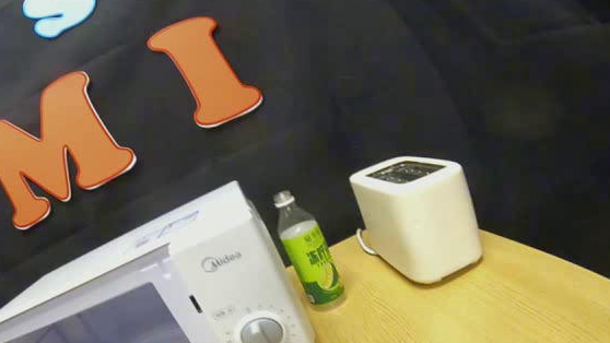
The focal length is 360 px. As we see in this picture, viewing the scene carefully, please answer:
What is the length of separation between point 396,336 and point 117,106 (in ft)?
2.333

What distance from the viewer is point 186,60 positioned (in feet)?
2.315

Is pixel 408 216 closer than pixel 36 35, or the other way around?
pixel 408 216

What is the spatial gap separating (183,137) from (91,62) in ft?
0.974

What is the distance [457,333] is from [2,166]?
946mm

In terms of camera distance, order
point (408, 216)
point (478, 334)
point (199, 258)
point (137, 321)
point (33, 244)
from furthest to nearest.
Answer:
point (33, 244)
point (137, 321)
point (408, 216)
point (478, 334)
point (199, 258)

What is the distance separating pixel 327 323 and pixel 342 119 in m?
0.502

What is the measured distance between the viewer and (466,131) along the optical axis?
87.1 centimetres

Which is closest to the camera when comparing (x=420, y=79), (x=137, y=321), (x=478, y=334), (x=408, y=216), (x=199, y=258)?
(x=199, y=258)

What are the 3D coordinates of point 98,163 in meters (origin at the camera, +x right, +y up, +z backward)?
(-0.432, 0.038, -0.655)

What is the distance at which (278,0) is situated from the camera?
761 mm

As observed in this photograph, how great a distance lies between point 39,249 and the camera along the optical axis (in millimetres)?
611

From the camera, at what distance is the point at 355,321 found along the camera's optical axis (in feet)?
1.530

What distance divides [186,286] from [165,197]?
1.446ft

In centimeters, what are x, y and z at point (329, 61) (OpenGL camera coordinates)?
(7.4, 29.3, -78.8)

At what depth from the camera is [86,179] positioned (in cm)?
64.6

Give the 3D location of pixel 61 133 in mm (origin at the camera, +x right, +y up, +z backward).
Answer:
(-513, 125, -629)

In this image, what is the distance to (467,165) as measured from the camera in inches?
34.70

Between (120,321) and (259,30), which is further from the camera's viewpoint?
(259,30)

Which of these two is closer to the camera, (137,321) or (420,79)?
(137,321)

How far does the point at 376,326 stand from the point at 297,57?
634mm

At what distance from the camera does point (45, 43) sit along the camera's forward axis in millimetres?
615

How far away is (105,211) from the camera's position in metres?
0.659
